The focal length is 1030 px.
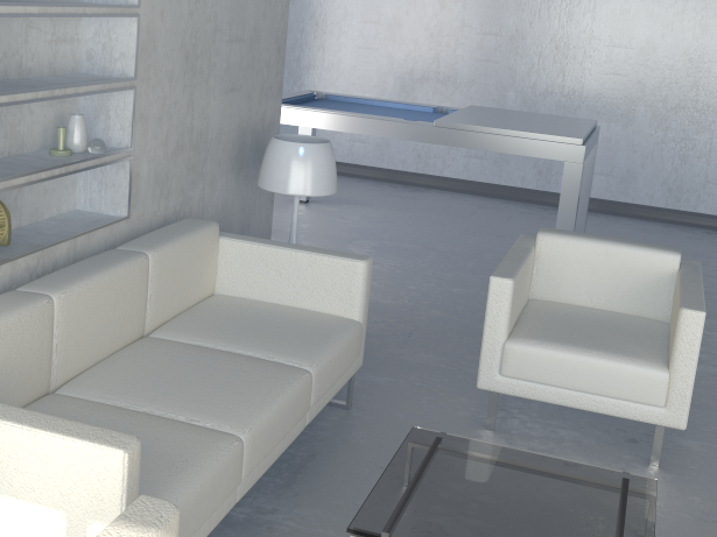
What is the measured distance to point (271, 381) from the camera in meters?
3.19

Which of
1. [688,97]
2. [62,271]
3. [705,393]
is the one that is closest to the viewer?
[62,271]

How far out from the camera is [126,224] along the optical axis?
3722 millimetres

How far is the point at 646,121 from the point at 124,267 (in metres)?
5.71

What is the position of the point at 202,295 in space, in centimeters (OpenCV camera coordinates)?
(-59, 10, 390)

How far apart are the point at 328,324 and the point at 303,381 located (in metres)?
0.51

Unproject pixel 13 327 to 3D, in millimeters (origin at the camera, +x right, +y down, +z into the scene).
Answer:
(-913, 157, 2717)

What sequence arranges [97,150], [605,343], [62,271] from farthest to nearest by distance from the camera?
1. [605,343]
2. [97,150]
3. [62,271]

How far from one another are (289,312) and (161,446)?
1.23 meters

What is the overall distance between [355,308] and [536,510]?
118 centimetres

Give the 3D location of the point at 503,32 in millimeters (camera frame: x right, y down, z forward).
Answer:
(1149, -1882, 8169)

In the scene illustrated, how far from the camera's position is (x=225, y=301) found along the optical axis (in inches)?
154

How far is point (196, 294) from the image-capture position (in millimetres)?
3843

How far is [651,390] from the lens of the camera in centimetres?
370

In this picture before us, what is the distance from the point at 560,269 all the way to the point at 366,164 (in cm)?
459

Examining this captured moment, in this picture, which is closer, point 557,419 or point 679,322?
point 679,322

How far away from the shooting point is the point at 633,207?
323 inches

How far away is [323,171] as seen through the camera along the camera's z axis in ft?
14.1

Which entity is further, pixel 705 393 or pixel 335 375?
pixel 705 393

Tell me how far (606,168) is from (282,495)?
5.57 meters

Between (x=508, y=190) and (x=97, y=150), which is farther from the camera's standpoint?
(x=508, y=190)

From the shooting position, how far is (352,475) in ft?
11.4

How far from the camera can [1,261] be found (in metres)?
3.02
